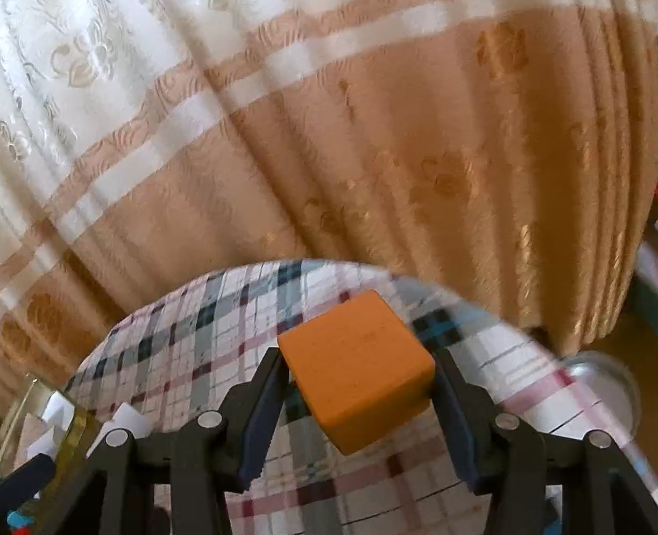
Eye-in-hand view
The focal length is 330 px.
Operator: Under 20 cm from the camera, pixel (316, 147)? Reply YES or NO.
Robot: NO
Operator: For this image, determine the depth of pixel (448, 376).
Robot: about 9.0 cm
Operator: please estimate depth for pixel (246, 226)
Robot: about 31.1 cm
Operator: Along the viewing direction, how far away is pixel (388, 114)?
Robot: about 36.3 cm
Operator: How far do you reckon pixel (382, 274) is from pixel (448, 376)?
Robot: about 12.0 cm
